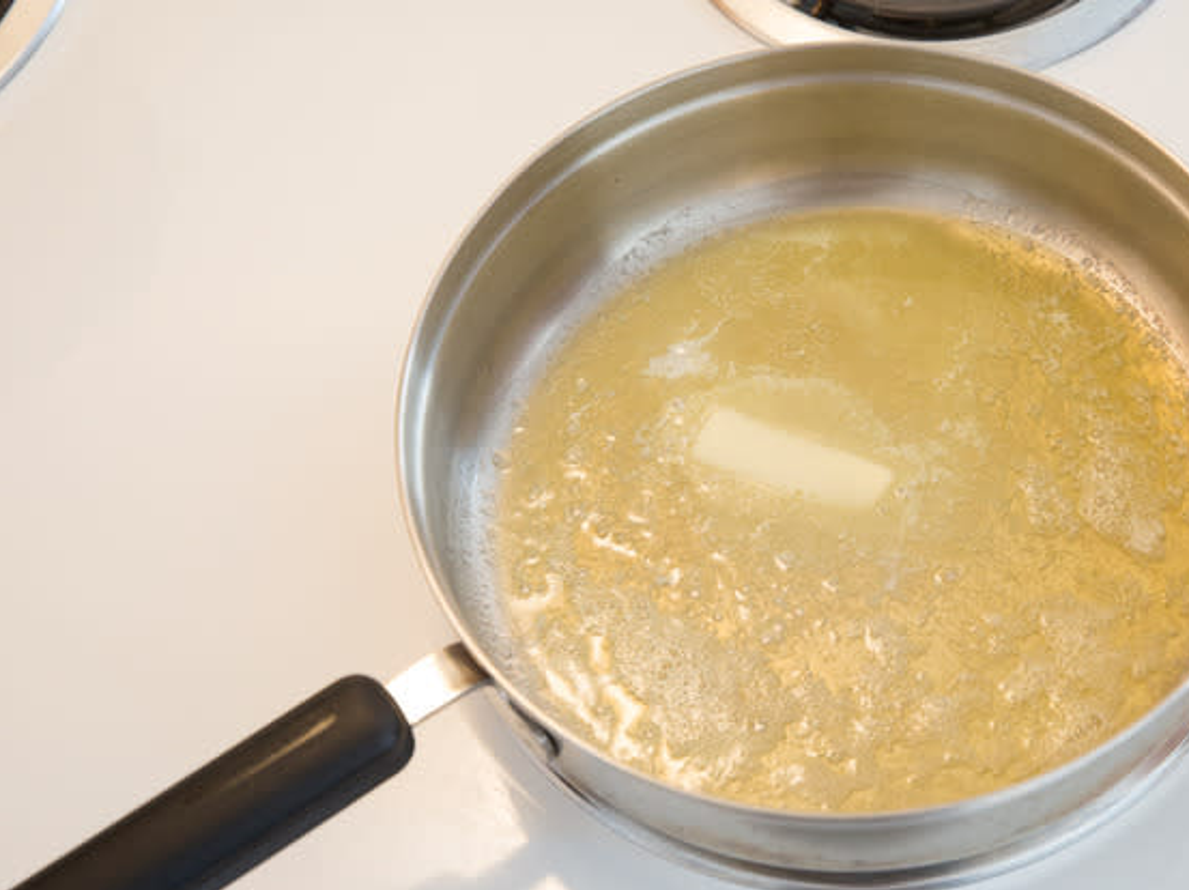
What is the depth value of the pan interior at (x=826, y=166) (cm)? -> Its depth is about 51.3 cm.
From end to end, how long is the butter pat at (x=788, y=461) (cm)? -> That's around 4.7 cm.
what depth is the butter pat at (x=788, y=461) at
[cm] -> It's roughly 46.6 cm from the lens.
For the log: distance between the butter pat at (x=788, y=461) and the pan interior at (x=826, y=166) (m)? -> Around 0.092 m, point to point.
